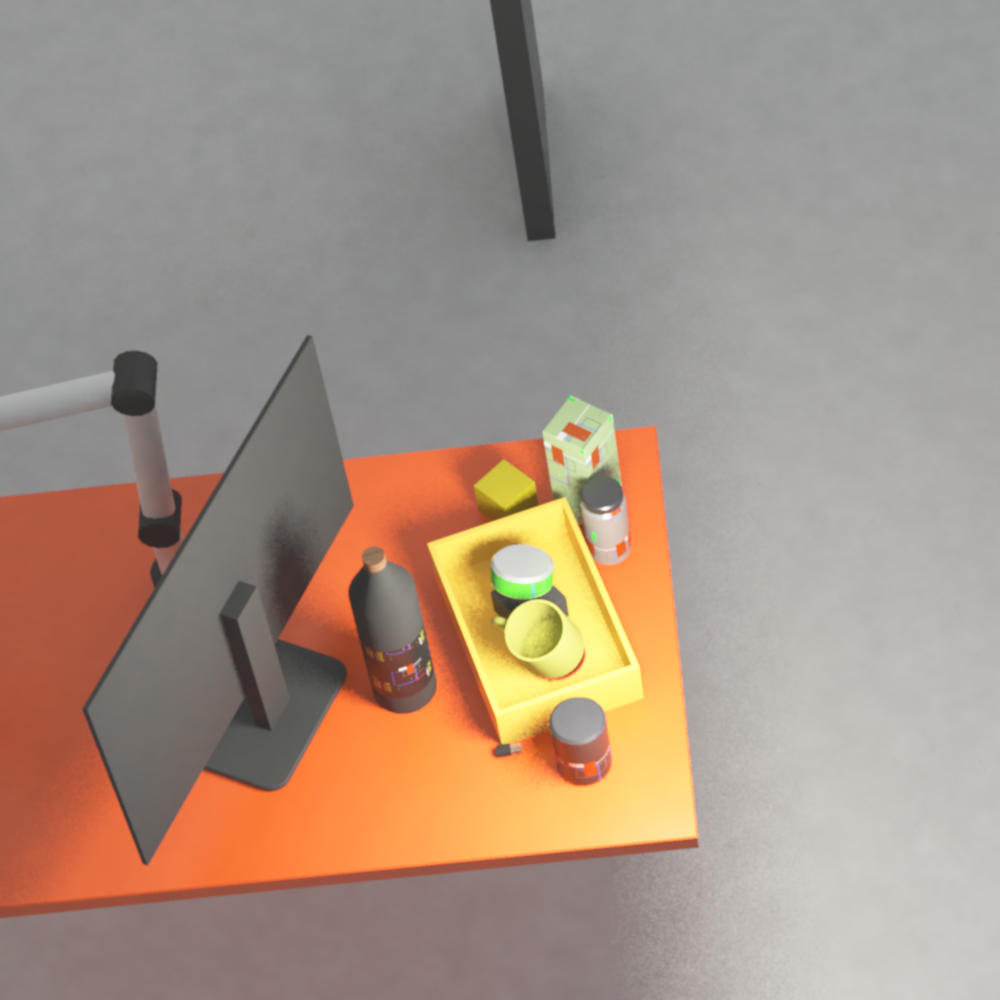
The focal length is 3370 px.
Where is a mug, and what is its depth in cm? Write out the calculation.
Pixel: (542, 638)
Endpoints: (515, 610), (573, 668)
Apparent size = √((573 - 515)² + (668 - 610)²) = 82 px
Real size ≈ 11.1 cm
Depth = focal length · real size / apparent size = 3370 · 11.1 / 82 = 456.2 cm
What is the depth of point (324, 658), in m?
4.580
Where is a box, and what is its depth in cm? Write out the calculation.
Pixel: (579, 450)
Endpoints: (548, 464), (616, 454)
Apparent size = √((616 - 548)² + (464 - 454)²) = 69 px
Real size ≈ 9.5 cm
Depth = focal length · real size / apparent size = 3370 · 9.5 / 69 = 464.0 cm
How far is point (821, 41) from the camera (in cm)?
610.0
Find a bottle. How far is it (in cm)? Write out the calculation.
Pixel: (392, 634)
Endpoints: (359, 637), (423, 621)
Apparent size = √((423 - 359)² + (637 - 621)²) = 66 px
Real size ≈ 8.6 cm
Depth = focal length · real size / apparent size = 3370 · 8.6 / 66 = 439.1 cm
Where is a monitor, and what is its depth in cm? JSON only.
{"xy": [229, 624], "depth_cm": 432.3}
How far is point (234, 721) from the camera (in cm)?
453.6
